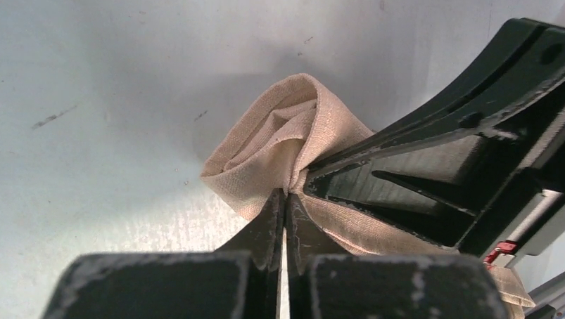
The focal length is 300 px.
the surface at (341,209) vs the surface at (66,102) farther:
The surface at (341,209).
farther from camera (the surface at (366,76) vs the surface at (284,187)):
The surface at (366,76).
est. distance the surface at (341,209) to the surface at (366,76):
8.3 cm.
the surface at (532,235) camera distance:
12.3 cm.
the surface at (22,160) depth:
12.0 cm.
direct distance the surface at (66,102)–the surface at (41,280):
7.9 cm.
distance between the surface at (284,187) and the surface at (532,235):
10.8 cm.
